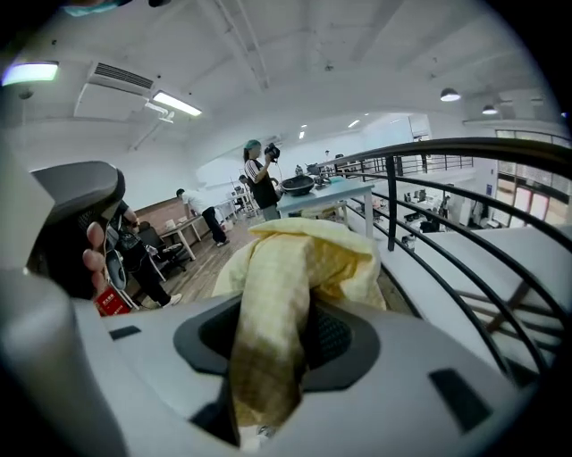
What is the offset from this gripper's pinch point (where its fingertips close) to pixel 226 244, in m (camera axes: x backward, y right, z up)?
(-2.687, -1.104, -0.278)

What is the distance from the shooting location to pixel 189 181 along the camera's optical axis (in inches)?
134.55

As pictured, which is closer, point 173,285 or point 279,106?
point 173,285

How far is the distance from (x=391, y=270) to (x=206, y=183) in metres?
5.043

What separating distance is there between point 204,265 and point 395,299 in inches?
101.55

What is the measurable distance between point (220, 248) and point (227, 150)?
2.688 meters

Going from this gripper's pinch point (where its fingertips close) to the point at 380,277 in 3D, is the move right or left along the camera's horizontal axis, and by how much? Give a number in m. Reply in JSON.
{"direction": "right", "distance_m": 0.886}

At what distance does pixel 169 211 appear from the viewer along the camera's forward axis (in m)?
2.677

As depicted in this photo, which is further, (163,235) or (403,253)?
(163,235)

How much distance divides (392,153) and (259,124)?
342.8 centimetres

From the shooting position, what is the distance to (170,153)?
9.213 ft

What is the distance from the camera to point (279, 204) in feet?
3.801

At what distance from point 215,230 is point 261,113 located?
3125mm

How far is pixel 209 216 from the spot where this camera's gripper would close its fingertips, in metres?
2.788

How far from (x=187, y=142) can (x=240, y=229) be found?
315.1 cm

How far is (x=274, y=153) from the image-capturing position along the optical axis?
1.347m

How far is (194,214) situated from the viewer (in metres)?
3.057

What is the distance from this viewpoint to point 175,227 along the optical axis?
2384mm

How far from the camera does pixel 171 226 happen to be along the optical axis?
2429 millimetres

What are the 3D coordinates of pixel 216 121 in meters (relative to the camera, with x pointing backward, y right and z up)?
(-2.922, -1.670, 2.915)

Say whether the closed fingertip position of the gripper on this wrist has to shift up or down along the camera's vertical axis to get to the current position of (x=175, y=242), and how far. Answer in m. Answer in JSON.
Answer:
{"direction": "down", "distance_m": 0.231}

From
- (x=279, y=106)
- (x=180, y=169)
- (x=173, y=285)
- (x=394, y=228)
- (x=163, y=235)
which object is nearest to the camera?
(x=394, y=228)

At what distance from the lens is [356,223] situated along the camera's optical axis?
1723mm

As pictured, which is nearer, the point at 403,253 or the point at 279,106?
the point at 403,253

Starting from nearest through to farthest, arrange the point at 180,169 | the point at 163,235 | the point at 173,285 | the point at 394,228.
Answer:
the point at 394,228 → the point at 173,285 → the point at 163,235 → the point at 180,169

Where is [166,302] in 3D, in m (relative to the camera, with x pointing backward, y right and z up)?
(-1.305, -1.422, -0.939)

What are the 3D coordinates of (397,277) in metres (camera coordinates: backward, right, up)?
(-0.809, 0.913, -0.373)
